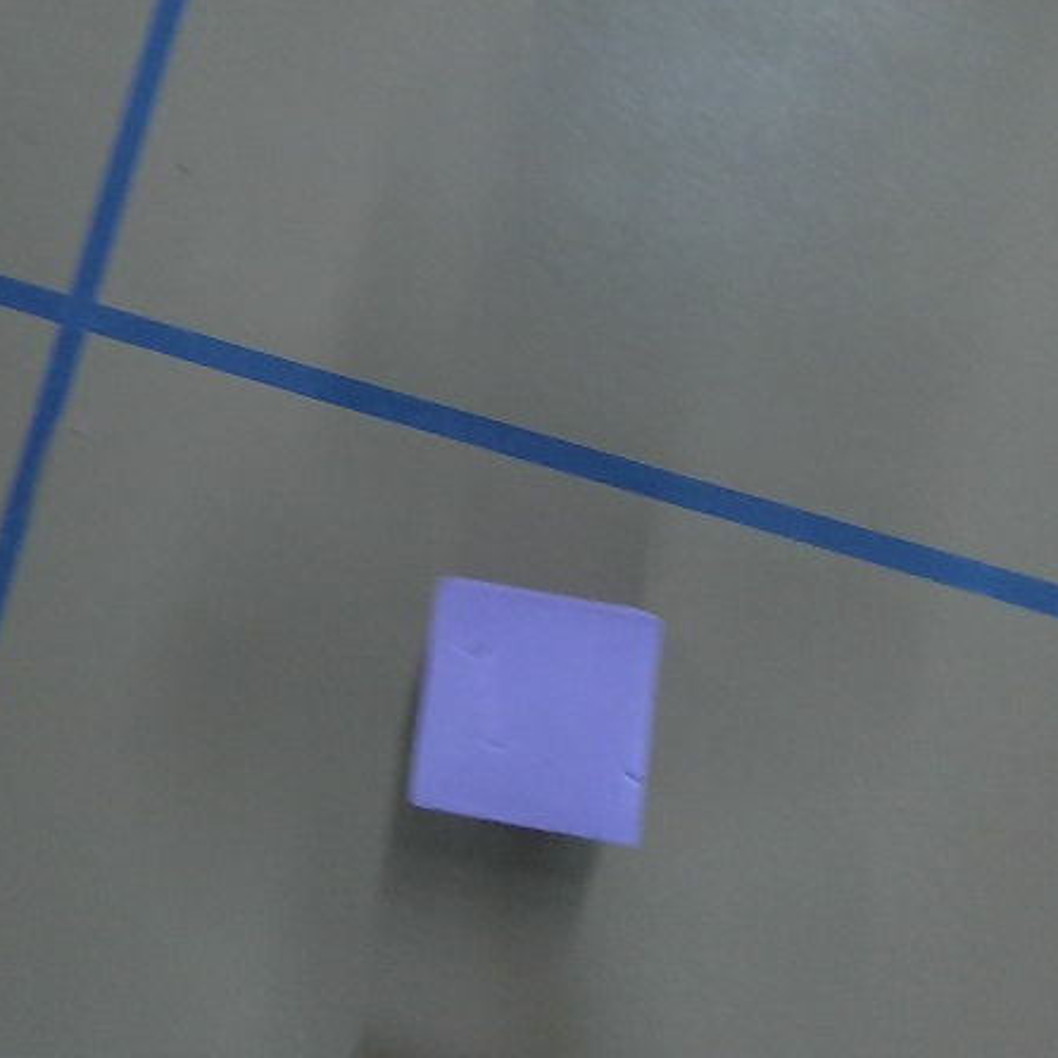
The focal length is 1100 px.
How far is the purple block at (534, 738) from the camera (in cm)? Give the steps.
Physical size ~ 6.0 cm
Edge pixels: (522, 824), (555, 595)
Apparent size = sqrt((555 - 522)**2 + (824 - 595)**2) = 231 px
Depth = focal length * physical size / apparent size = 1100 * 6.0 / 231 = 28.6 cm
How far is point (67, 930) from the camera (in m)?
0.366
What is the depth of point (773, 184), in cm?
36.4
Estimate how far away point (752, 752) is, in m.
0.348
